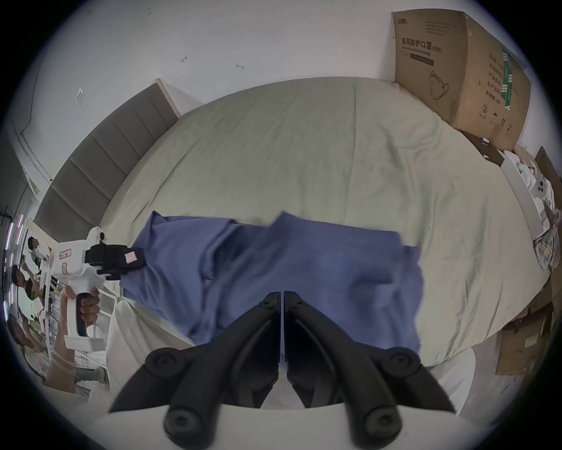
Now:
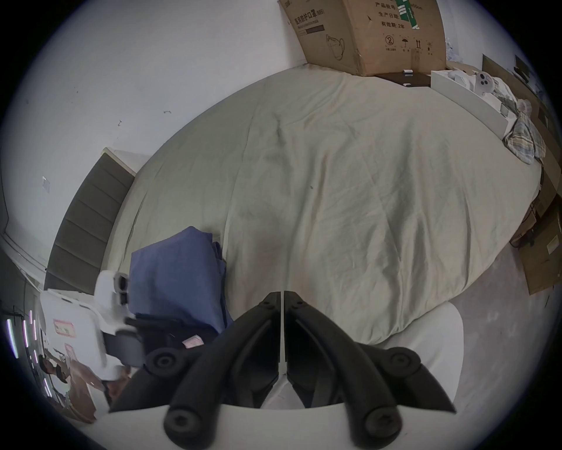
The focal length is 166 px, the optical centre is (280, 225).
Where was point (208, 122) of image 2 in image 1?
[290, 95]
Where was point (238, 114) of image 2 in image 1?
[332, 104]
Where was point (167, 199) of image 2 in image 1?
[236, 157]
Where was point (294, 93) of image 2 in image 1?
[394, 112]
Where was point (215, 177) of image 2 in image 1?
[317, 163]
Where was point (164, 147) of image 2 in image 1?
[225, 101]
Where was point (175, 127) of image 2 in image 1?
[241, 86]
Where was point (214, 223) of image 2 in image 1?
[321, 218]
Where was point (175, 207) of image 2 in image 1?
[252, 173]
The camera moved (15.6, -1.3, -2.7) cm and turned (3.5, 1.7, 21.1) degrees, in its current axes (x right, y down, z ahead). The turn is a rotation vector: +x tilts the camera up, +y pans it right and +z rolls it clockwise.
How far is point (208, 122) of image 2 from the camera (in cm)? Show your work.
In image 1: (290, 95)
Lens distortion: too large to triangulate
Depth by eye: about 60.1 cm
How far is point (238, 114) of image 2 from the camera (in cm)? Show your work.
In image 1: (332, 104)
Lens distortion: too large to triangulate
Depth by eye: about 48.9 cm
